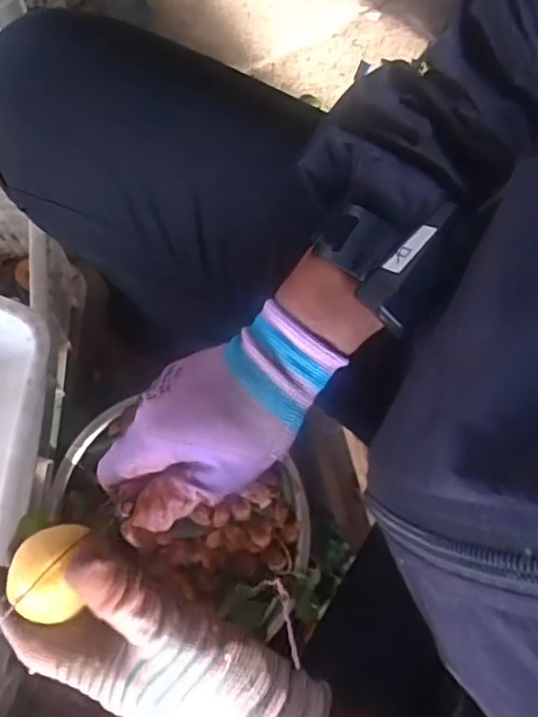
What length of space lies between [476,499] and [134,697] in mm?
215

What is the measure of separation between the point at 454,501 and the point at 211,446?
6.83 inches

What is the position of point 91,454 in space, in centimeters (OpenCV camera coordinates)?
(-20.7, 10.7, 72.2)

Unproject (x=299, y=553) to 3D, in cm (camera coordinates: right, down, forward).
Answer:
(2.6, 20.2, 72.2)

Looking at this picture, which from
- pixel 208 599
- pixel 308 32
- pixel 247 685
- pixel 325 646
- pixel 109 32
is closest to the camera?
pixel 247 685

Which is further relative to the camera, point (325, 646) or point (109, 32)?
point (325, 646)

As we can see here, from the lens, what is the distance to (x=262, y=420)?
1.148ft

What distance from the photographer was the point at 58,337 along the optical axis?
0.691 meters

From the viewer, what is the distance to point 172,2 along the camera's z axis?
0.839 metres

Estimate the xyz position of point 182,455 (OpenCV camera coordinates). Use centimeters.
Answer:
(-4.9, 5.0, 34.6)

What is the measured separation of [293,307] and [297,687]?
7.31 inches

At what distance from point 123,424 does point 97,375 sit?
10.2 cm

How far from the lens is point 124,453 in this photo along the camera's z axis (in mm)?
356

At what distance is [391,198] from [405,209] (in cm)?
1.0

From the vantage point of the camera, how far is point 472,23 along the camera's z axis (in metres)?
0.318

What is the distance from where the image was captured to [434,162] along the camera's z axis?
330mm

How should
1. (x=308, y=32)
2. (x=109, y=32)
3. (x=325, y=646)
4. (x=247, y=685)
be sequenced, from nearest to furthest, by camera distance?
(x=247, y=685), (x=109, y=32), (x=325, y=646), (x=308, y=32)

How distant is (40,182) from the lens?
40.0cm

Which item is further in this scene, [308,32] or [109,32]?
[308,32]

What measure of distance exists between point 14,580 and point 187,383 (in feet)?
0.435

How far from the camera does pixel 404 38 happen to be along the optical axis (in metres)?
0.898

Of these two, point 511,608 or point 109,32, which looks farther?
point 109,32

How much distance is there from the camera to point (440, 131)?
330 mm
